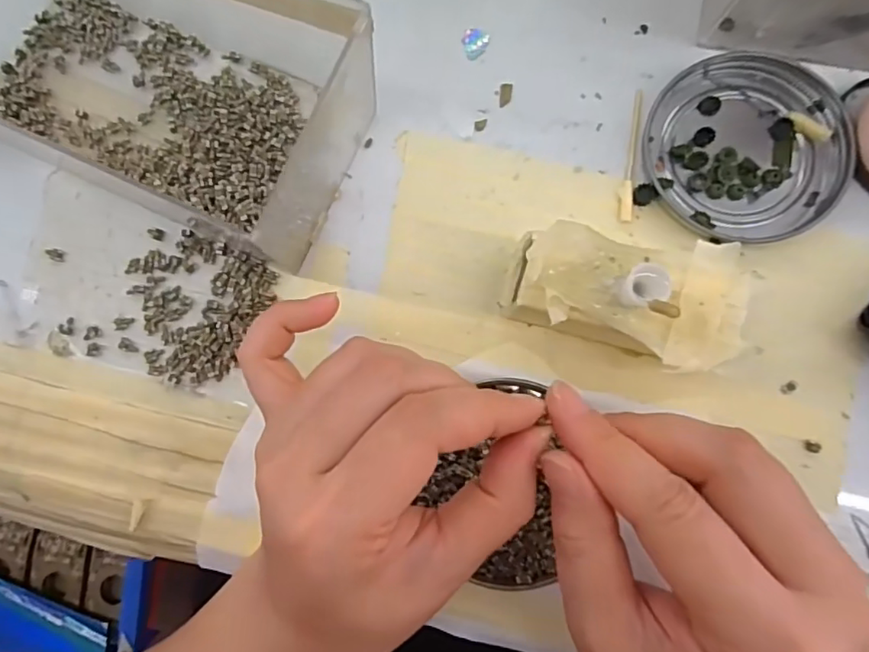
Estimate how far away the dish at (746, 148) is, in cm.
23.9
